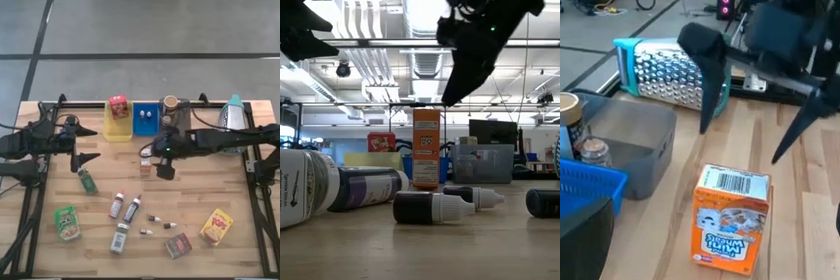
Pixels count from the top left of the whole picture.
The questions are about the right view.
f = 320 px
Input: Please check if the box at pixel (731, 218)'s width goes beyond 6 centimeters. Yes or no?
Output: yes
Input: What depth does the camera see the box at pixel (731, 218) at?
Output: 12.3 inches
